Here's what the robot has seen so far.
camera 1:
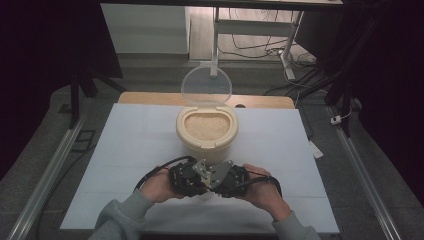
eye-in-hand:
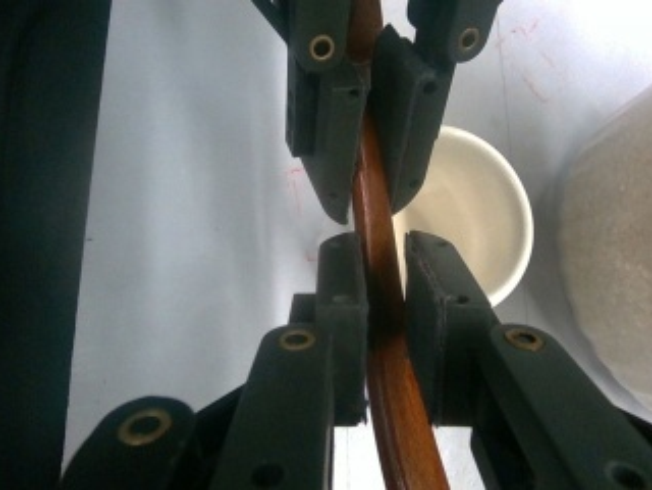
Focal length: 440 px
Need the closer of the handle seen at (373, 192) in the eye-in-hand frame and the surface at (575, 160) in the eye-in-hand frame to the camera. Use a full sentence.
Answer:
Measured from the camera, the closer of the handle seen at (373, 192) in the eye-in-hand frame and the surface at (575, 160) in the eye-in-hand frame is the handle seen at (373, 192) in the eye-in-hand frame.
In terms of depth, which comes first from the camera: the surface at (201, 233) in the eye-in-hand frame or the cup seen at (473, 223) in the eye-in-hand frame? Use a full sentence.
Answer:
The nearer to the camera, of the surface at (201, 233) in the eye-in-hand frame and the cup seen at (473, 223) in the eye-in-hand frame, is the cup seen at (473, 223) in the eye-in-hand frame.
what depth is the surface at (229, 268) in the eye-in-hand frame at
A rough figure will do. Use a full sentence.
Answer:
The surface at (229, 268) in the eye-in-hand frame lies at roughly 19 centimetres from the camera.
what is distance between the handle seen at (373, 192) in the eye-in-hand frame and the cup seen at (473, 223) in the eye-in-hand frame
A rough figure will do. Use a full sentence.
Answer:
The distance from the handle seen at (373, 192) in the eye-in-hand frame to the cup seen at (473, 223) in the eye-in-hand frame is 8 centimetres.
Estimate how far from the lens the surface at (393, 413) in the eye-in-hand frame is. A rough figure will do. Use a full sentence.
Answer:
The scene depth at the surface at (393, 413) in the eye-in-hand frame is 8 centimetres.
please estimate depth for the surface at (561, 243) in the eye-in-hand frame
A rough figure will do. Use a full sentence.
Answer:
The range from the camera to the surface at (561, 243) in the eye-in-hand frame is 21 centimetres.
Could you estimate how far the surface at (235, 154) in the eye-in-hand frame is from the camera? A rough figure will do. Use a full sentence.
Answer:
The surface at (235, 154) in the eye-in-hand frame lies at roughly 20 centimetres from the camera.
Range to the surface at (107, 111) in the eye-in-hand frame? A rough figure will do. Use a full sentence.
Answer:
The z-distance from the camera to the surface at (107, 111) in the eye-in-hand frame is 20 centimetres.
